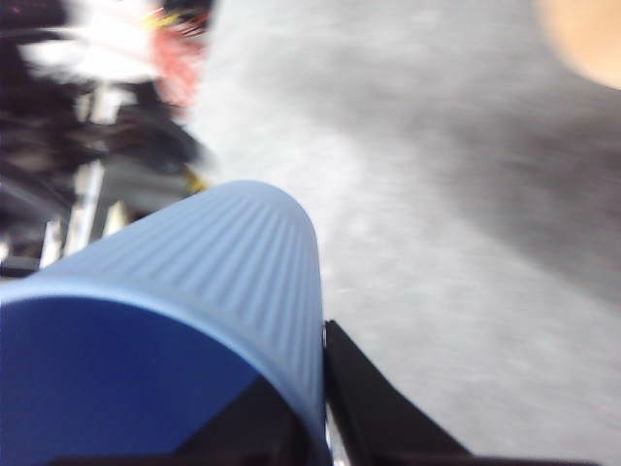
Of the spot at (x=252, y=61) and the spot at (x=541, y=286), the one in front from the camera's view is the spot at (x=541, y=286).
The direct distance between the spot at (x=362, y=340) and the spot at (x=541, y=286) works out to 0.144 meters.
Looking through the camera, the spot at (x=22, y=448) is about 0.104 meters away.
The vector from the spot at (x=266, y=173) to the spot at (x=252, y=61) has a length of 0.186 meters.
